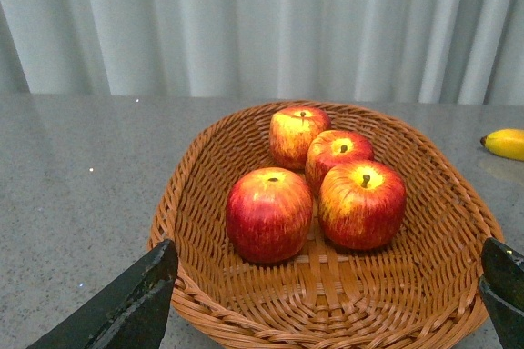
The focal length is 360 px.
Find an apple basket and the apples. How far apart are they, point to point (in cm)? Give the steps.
Apple basket: at (327, 346), depth ~ 16.5 cm
Apples: at (361, 204), depth ~ 26.7 cm
Difference in the image plane ~ 6.6 cm
Depth difference = 26.7 - 16.5 = 10.2 cm
Straight-line distance = sqrt(difference in the image plane**2 + depth difference**2) = sqrt(6.6**2 + 10.2**2) = 12.1 cm
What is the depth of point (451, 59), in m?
0.652
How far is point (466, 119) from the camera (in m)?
0.602
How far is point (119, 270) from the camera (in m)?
0.292
